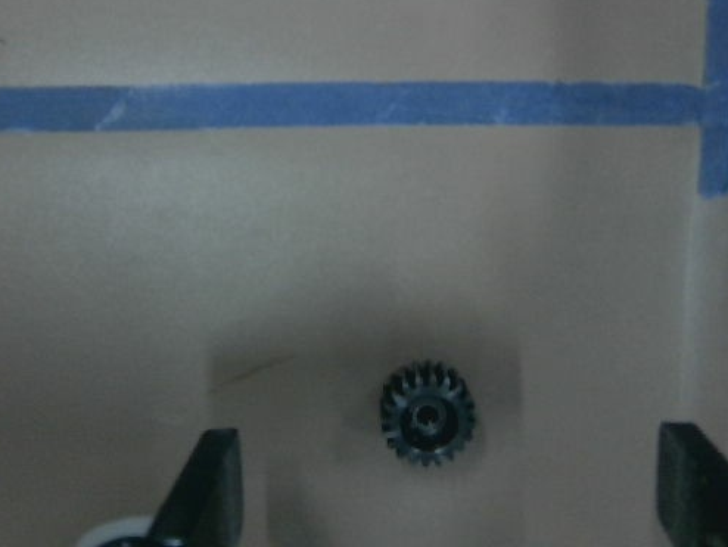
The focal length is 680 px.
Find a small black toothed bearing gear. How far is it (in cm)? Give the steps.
Pixel: (428, 410)
Edge pixels: (428, 361), (428, 465)
Span in the image = 465 - 361 = 104 px
Actual span ≈ 2.4 cm
Distance from the camera = focal length * actual span / span in the image = 680 * 2.4 / 104 = 15.7 cm
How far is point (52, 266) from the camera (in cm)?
15.7
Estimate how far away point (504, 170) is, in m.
0.159
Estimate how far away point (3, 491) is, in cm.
16.3
